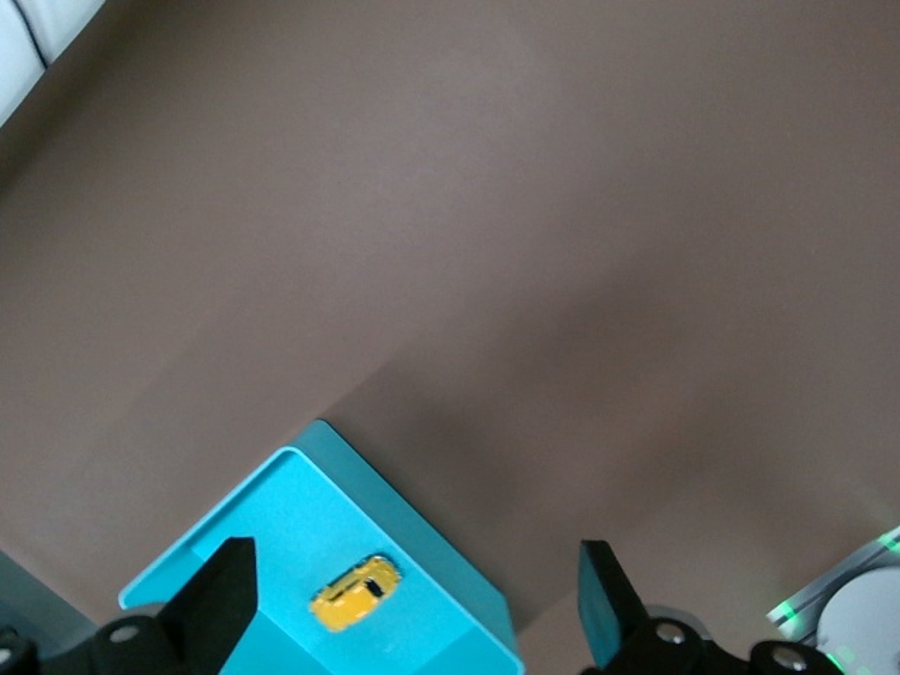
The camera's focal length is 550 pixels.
Estimate the camera's range to the yellow beetle car. The depth at the yellow beetle car is 57.1 centimetres.
How wide is the yellow beetle car, for grasping purposes? The width across the yellow beetle car works out to 4.7 centimetres.
Length of the yellow beetle car? The longest visible dimension of the yellow beetle car is 9.9 centimetres.
What is the distance between the camera and the turquoise box? The camera's distance to the turquoise box comes out to 59.1 centimetres.
How far would I have to move to get from the turquoise box near [317, 509] to the yellow beetle car near [355, 596] in a straight line? The segment joining the turquoise box near [317, 509] and the yellow beetle car near [355, 596] has a length of 9.9 centimetres.
